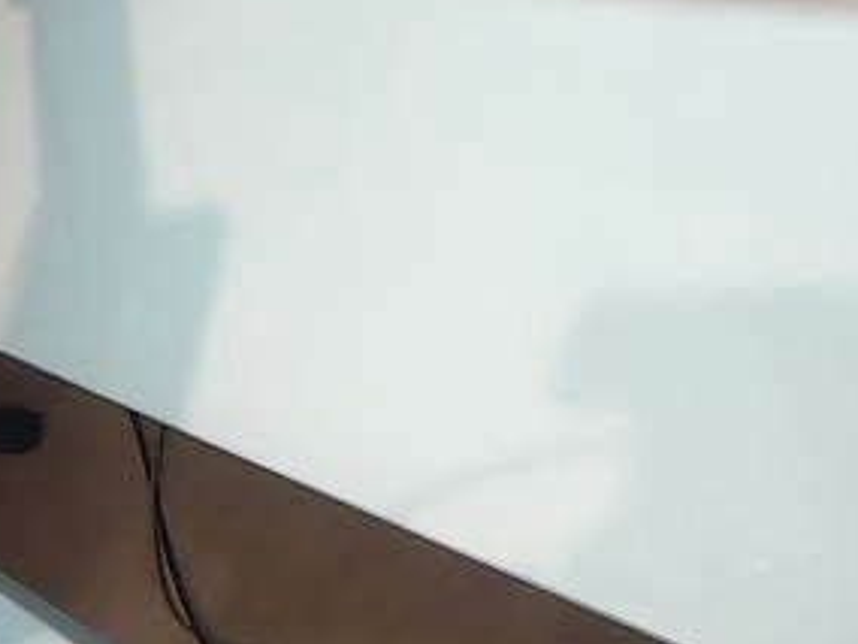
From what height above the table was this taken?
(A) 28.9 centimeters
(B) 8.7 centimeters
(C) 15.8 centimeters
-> A
